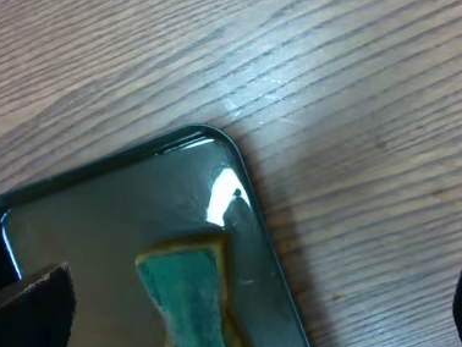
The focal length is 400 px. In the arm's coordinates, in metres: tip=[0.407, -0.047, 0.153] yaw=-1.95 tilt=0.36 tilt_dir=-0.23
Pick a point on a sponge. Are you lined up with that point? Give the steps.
Sponge: pixel (194, 292)
Going straight down, the gripper lands at: (277, 176)
Offset right in the image ≈ -0.047 m
Offset up in the image ≈ -0.066 m
Image right, in the arm's axes = (cos(yaw), sin(yaw)) = (cos(-1.95), sin(-1.95)) = (-0.370, -0.929)
Image up, in the arm's axes = (-sin(yaw), cos(yaw)) = (0.929, -0.370)
Move = offset right × image right + offset up × image up = -0.047 × (-0.370, -0.929) + (-0.066) × (0.929, -0.370) = (-0.044, 0.068) m
Goal = tip + move = (0.407, -0.047) + (-0.044, 0.068) = (0.363, 0.021) m
Length of the move = √((-0.044)² + 0.068²) = 0.081 m
Lined up (within 0.02 m)? 0.081 ≥ 0.02, so no
